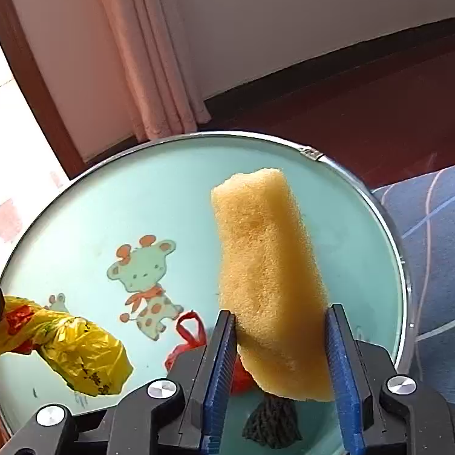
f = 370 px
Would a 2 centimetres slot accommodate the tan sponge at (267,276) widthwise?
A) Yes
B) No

B

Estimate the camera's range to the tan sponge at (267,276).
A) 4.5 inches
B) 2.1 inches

A

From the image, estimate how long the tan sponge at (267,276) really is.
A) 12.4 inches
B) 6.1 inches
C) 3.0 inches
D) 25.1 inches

C

